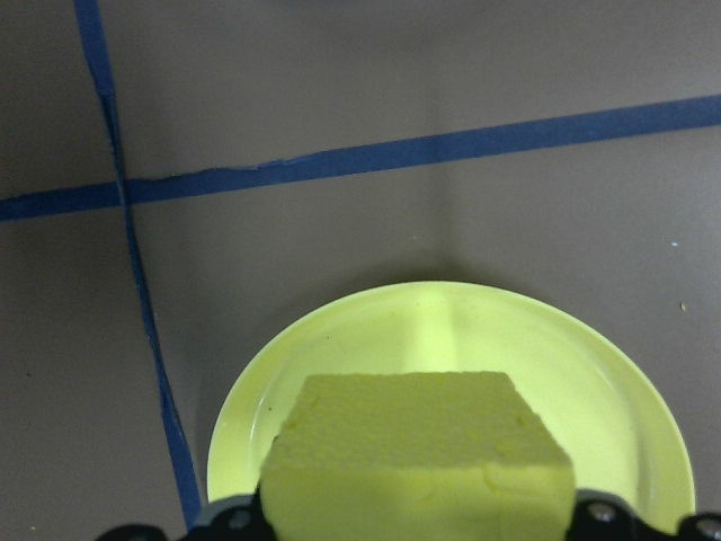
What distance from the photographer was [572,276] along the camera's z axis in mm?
211

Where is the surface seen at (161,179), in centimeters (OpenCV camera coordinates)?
(-8.7, -3.9, 22.4)

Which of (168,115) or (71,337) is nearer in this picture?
(168,115)

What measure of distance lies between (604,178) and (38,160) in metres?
0.23

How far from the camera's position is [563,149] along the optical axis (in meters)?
0.20

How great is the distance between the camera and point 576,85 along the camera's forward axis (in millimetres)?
196

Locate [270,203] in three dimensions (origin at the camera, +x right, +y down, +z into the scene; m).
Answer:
(-0.040, -0.028, 0.220)

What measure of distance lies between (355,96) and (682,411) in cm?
18.8

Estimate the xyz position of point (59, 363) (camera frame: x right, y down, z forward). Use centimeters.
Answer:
(-14.4, 4.4, 24.4)

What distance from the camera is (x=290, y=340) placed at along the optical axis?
221 mm

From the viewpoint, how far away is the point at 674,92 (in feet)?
0.63

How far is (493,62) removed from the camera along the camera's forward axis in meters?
0.20

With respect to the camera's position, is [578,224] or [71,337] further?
[71,337]

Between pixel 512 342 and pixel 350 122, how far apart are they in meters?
0.11

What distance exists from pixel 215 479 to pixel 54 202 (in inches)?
5.67

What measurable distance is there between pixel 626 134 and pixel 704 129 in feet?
0.09

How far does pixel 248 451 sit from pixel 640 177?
0.20 meters

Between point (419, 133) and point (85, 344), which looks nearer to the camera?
point (419, 133)

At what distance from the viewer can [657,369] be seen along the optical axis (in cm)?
21.5

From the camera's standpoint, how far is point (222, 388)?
242mm

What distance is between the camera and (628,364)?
0.662 feet
